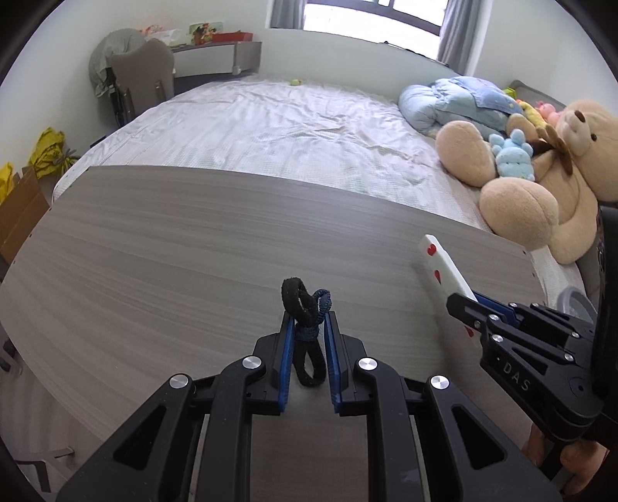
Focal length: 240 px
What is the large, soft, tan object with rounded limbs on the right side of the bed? It is a large teddy bear.
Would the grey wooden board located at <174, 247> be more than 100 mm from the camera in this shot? yes
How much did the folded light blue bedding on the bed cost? The price of the bedding cannot be determined from the photo.
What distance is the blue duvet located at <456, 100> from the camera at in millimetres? approximately 704 mm
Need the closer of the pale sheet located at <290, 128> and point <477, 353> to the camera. point <477, 353>
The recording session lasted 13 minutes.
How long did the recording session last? 13 minutes.
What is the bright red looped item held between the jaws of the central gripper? The looped item in the central gripper is not bright red; it is dark, appearing black and navy.
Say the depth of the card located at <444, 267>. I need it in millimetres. approximately 166 mm
